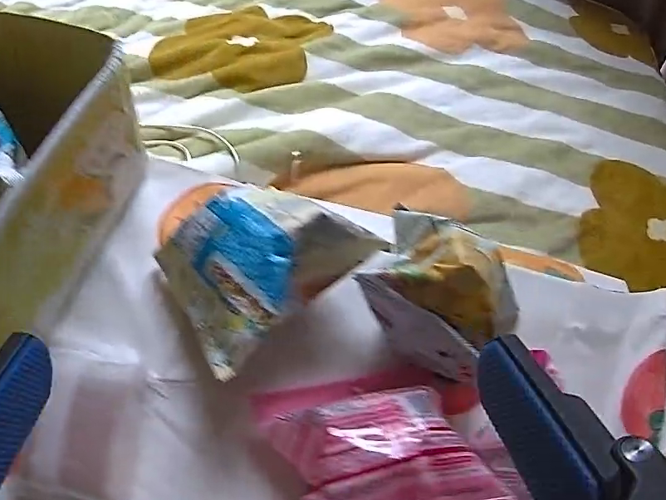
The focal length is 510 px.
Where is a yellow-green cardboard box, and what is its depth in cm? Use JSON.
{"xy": [26, 262], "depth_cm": 29.3}
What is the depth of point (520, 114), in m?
0.815
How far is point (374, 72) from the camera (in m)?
0.874
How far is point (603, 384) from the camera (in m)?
0.322
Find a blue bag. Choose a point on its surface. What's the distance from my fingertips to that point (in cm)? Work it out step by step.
Where the fingertips would meet: pixel (262, 334), depth ≈ 12.9 cm
Blue bag: pixel (250, 270), depth ≈ 31.6 cm
Forward = object depth - fingertip depth = 31.6 - 12.9 = 18.7 cm
Right of the fingertips ≈ -0.6 cm
Down from the fingertips ≈ 1.1 cm
Total distance = √(forward² + right² + down²) = √(18.7² + (-0.6)² + 1.1²) = 18.7 cm
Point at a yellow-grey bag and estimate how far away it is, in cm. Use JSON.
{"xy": [449, 286], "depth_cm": 30.2}
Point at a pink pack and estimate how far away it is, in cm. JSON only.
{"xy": [383, 469], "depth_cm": 23.6}
